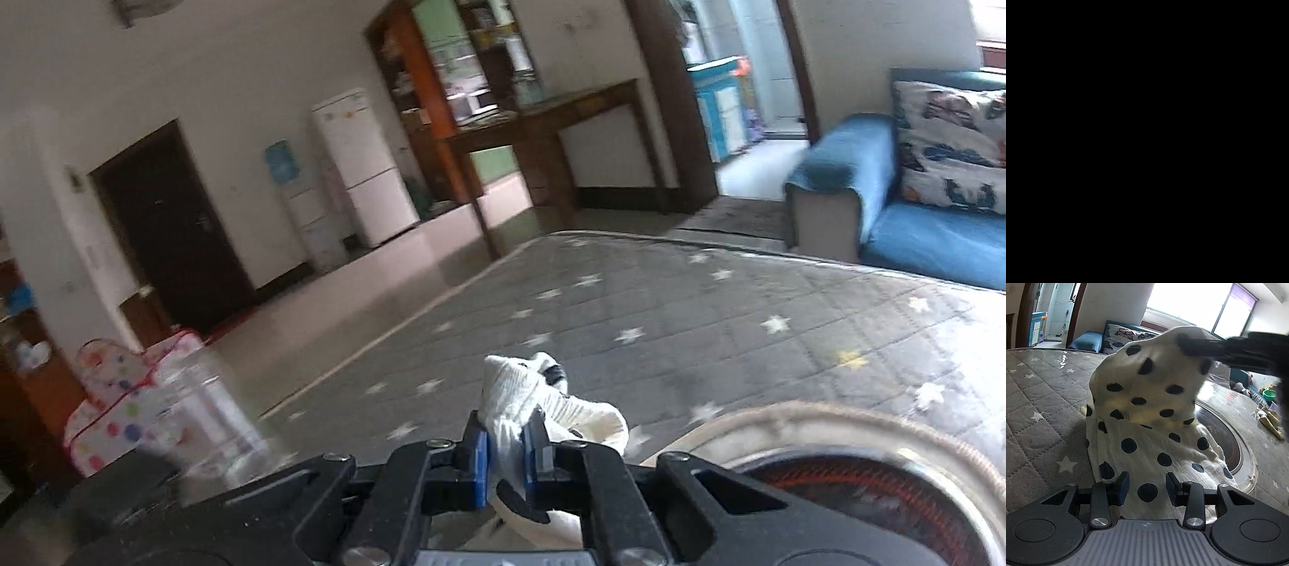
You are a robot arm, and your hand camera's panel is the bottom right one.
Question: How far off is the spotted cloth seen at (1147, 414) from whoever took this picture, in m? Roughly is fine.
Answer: 0.23 m

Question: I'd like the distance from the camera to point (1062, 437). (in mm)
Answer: 179 mm

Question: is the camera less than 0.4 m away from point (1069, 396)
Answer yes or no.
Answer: yes

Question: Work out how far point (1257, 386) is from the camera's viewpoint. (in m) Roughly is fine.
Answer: 2.23 m

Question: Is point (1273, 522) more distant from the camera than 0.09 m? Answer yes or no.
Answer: no

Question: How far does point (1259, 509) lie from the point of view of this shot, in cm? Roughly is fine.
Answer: 5 cm

